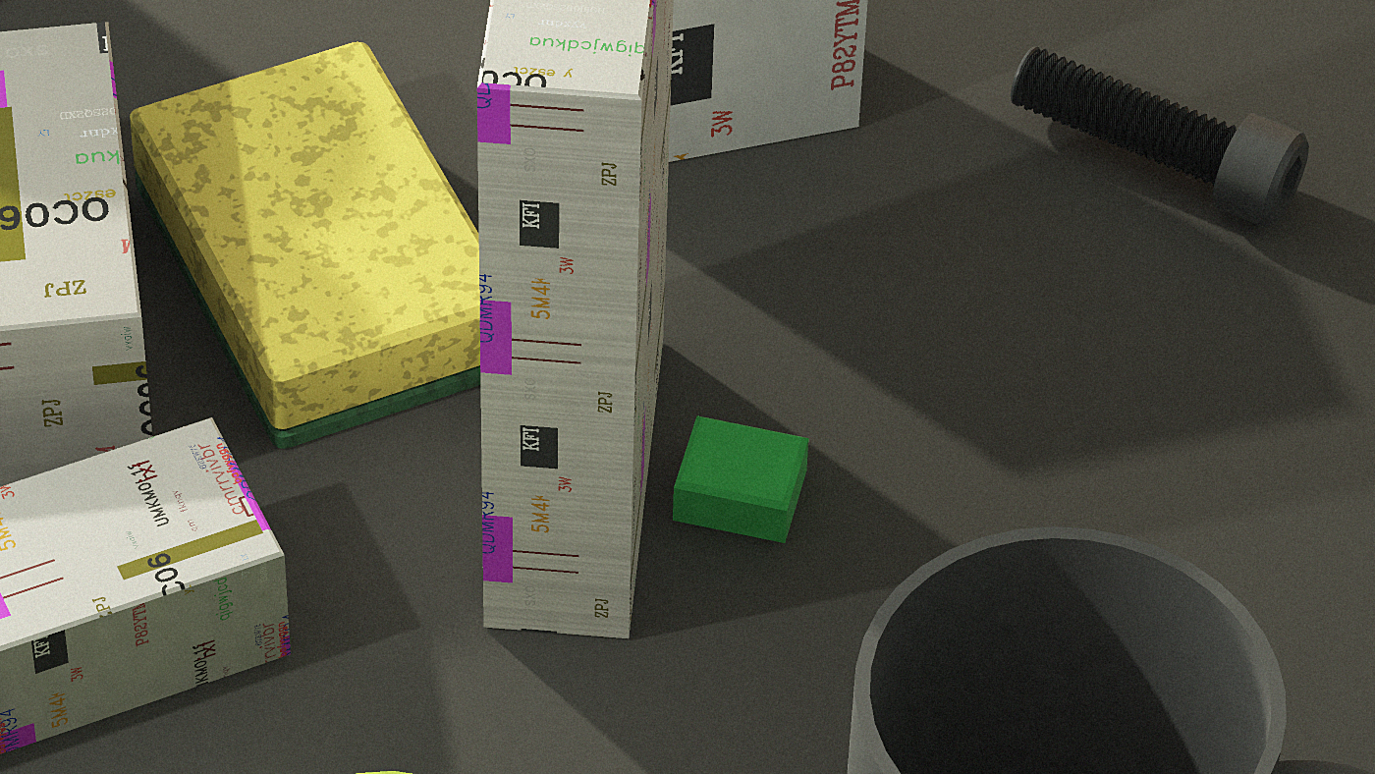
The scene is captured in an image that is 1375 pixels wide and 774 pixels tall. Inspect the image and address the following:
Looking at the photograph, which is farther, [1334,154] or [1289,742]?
[1334,154]

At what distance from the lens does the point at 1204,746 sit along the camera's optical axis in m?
1.002

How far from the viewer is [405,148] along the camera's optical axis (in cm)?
116.1

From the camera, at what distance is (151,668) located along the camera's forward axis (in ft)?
3.526

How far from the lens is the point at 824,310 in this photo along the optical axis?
1166 mm

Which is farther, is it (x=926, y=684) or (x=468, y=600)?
(x=468, y=600)

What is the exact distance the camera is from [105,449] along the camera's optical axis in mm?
1111

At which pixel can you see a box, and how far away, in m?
(570, 303), 1.015 m

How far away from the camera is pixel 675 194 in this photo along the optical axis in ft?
3.904

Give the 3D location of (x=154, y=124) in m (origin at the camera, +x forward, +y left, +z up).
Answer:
(1.165, 0.128, 0.063)

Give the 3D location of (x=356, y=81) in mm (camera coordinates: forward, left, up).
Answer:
(1176, 80, 74)

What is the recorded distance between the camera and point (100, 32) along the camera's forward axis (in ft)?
3.727

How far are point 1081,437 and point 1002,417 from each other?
0.063 feet

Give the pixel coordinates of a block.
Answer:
(741,479)

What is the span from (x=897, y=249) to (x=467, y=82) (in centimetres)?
11.9

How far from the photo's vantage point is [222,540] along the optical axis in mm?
1068

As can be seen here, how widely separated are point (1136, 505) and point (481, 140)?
0.222 meters

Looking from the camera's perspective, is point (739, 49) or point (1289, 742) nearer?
point (1289, 742)

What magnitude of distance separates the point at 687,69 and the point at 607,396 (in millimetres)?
159
